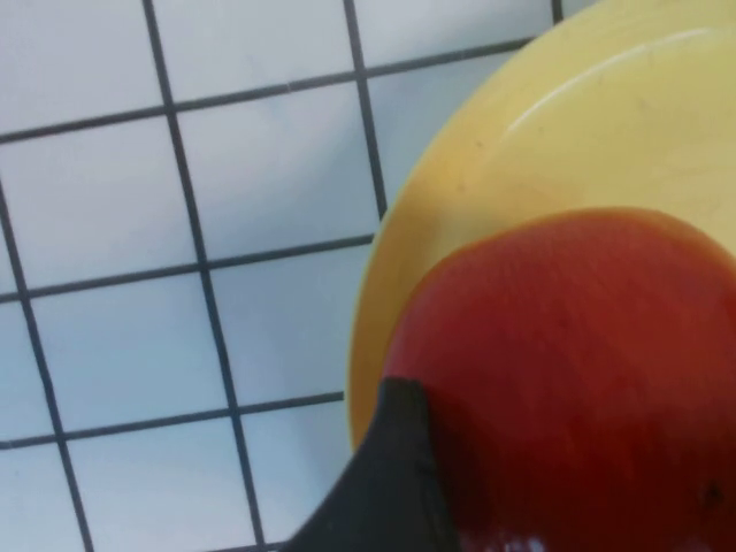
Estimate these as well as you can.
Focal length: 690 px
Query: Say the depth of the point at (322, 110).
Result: approx. 18.1 centimetres
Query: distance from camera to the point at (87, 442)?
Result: approx. 20.4 centimetres
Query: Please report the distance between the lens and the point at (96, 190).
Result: approx. 19.1 centimetres
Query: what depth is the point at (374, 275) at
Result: approx. 17.1 centimetres
